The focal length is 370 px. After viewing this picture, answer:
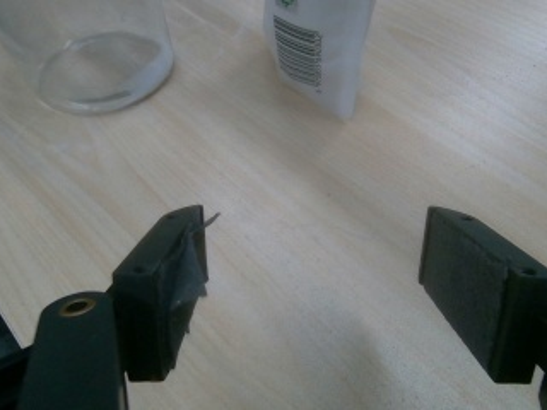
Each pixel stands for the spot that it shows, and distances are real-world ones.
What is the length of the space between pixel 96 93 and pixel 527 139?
22.8 cm

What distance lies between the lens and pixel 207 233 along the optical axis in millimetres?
158

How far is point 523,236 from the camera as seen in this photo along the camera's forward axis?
15.8 cm

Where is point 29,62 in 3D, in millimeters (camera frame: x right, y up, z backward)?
(-136, 80, -208)

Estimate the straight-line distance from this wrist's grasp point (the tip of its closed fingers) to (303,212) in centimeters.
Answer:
5.2

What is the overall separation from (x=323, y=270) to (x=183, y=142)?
0.09m

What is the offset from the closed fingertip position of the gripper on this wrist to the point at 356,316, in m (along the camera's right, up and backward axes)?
(0.020, -0.036, -0.027)

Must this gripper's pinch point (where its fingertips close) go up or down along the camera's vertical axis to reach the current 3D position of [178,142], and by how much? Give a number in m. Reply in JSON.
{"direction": "up", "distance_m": 0.038}

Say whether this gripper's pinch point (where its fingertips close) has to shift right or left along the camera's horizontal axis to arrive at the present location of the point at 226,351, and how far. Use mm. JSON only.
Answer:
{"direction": "left", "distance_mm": 27}

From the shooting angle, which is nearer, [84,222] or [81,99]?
[84,222]

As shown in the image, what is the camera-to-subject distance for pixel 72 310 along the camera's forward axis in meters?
0.07

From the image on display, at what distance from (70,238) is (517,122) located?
0.741 feet

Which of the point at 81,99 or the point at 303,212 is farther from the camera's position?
the point at 81,99

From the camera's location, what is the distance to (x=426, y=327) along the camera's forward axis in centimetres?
13.7

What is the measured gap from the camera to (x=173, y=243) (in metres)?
0.08

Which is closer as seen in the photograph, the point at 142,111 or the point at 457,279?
the point at 457,279

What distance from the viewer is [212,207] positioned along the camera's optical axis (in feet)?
0.54

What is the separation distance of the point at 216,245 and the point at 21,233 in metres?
0.08

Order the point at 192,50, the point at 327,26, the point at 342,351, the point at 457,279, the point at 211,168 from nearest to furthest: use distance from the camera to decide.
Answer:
the point at 457,279
the point at 342,351
the point at 327,26
the point at 211,168
the point at 192,50

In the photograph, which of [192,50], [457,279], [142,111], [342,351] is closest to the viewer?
[457,279]

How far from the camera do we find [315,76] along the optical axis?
17.9 cm

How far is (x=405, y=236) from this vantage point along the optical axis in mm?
157

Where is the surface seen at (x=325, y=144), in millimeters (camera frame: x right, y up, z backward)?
(26, 30, -185)

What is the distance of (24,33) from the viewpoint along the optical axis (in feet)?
0.64

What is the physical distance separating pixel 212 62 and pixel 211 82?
19 millimetres

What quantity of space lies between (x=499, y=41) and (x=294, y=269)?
0.678 feet

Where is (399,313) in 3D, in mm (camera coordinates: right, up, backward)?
(48, -41, -140)
